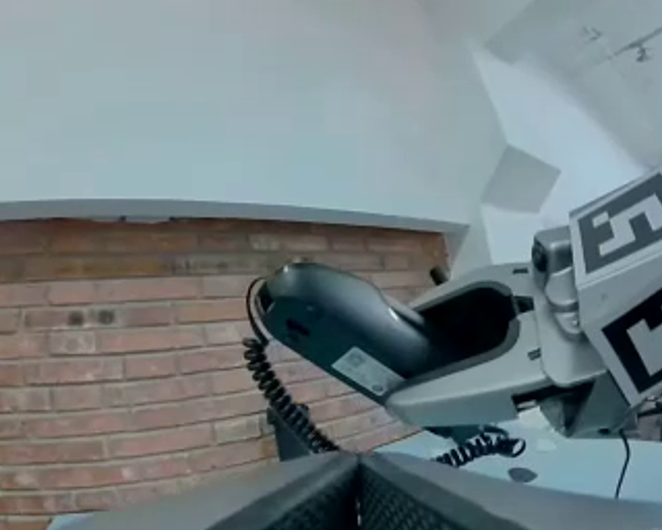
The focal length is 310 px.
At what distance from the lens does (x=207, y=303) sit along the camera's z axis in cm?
72.3

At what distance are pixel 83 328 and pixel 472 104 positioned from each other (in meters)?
1.34

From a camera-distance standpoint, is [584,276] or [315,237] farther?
[315,237]

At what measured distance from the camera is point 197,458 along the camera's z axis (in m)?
0.61

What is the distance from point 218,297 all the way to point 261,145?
1.245 ft

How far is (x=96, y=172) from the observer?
0.56 metres

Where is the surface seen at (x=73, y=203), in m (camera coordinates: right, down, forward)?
(-0.532, -0.134, 0.552)

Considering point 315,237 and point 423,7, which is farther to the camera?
point 423,7

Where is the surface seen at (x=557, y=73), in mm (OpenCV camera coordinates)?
(1910, -1715, 2101)

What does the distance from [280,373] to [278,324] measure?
618 millimetres

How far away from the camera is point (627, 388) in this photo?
97mm

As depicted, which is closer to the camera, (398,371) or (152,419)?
(398,371)

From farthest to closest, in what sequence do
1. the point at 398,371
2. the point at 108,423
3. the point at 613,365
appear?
the point at 108,423, the point at 398,371, the point at 613,365

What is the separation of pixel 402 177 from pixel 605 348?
0.88 metres

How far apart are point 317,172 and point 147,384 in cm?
64.4

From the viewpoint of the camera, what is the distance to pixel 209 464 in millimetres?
622

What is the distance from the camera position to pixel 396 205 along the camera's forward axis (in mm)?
879

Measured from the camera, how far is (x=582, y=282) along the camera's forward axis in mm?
109

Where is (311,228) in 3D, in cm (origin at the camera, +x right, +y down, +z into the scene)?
(-5.6, -10.4, 88.8)

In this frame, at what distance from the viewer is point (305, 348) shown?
0.620 ft

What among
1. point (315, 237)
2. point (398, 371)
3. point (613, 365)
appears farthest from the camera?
point (315, 237)

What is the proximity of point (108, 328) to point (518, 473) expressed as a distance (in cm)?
95.2

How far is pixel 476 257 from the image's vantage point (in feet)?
3.27
